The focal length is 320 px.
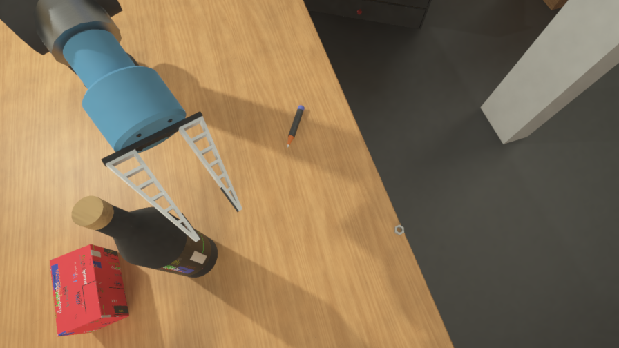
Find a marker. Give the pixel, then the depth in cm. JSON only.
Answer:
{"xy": [295, 124], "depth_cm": 66.9}

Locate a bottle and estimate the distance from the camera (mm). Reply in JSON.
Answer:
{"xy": [148, 237], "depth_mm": 376}

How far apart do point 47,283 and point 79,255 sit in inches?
5.22

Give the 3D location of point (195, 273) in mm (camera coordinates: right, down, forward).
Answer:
(-191, 168, 536)

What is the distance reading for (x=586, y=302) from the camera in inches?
53.76

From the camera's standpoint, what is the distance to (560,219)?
1.504 m

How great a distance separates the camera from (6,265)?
0.586 meters

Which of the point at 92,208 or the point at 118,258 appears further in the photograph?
the point at 118,258

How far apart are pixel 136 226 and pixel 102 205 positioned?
61 millimetres

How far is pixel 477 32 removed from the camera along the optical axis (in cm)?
195.6

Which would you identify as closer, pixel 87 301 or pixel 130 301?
pixel 87 301

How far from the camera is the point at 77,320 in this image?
0.476 metres

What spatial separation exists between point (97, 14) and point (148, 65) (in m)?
0.473

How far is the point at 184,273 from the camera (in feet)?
1.653

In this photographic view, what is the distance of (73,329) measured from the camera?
472 mm

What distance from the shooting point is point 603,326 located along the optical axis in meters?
1.329

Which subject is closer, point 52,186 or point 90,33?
point 90,33

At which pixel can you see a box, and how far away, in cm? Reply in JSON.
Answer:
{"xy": [87, 290], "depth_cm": 49.2}

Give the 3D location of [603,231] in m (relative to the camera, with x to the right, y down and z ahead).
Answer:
(1.363, 0.267, 1.477)

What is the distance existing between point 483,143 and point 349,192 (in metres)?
1.348
